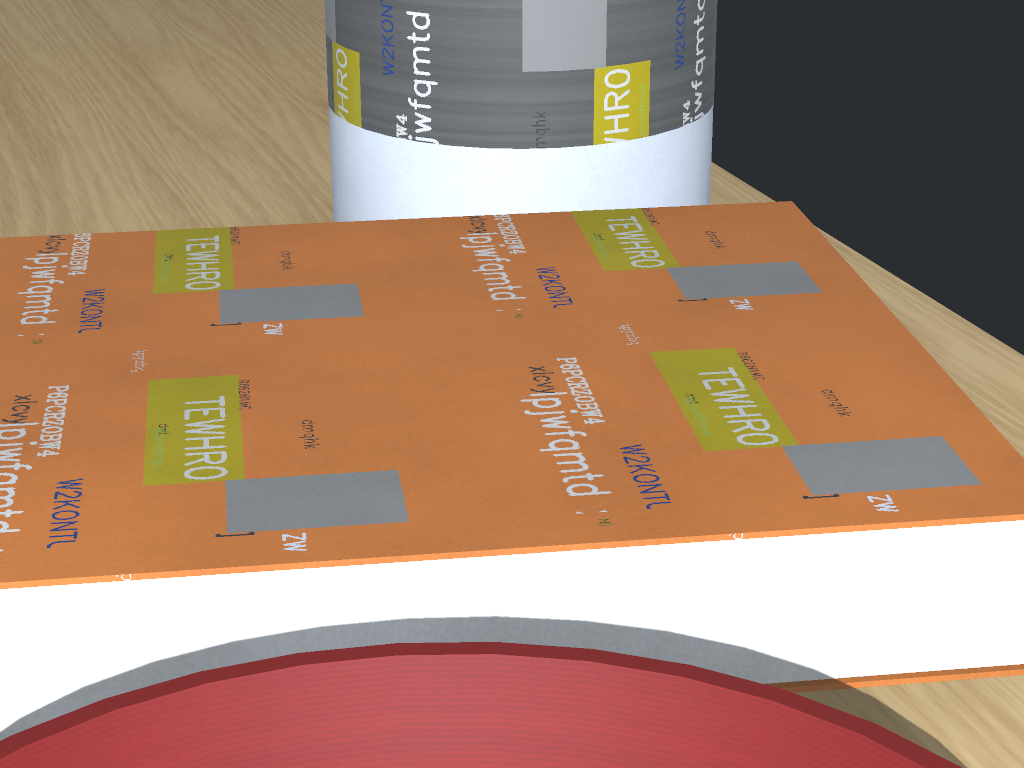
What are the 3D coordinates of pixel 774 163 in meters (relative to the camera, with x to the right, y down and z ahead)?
(0.150, -0.126, 1.186)

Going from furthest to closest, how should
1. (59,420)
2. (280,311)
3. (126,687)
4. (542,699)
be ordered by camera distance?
(280,311)
(59,420)
(126,687)
(542,699)

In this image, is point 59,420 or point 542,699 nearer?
point 542,699

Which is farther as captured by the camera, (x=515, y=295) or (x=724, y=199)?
(x=724, y=199)

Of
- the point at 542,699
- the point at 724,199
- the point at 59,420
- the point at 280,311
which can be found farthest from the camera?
the point at 724,199

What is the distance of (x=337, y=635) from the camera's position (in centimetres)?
29.5

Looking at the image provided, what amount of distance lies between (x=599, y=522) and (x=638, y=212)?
0.149 metres

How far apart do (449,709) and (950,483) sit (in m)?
0.099

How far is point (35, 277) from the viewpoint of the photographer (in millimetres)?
400

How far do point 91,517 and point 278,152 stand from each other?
0.289 m

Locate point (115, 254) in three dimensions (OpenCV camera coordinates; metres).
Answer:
(-0.079, -0.026, 0.412)

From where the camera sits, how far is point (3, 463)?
1.049 ft

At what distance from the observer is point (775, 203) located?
0.442 metres

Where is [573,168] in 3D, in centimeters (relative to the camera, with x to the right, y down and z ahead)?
(1.3, -4.5, 43.8)

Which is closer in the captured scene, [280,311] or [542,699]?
[542,699]

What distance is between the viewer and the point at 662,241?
0.419 m

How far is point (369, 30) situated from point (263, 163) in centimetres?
13.5

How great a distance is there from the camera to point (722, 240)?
0.419 metres

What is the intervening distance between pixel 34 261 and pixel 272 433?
102 mm

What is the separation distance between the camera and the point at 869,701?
1.003 ft

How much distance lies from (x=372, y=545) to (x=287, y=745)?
52 millimetres

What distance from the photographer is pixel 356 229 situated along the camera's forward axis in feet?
1.400

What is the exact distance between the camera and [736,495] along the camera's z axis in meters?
0.308
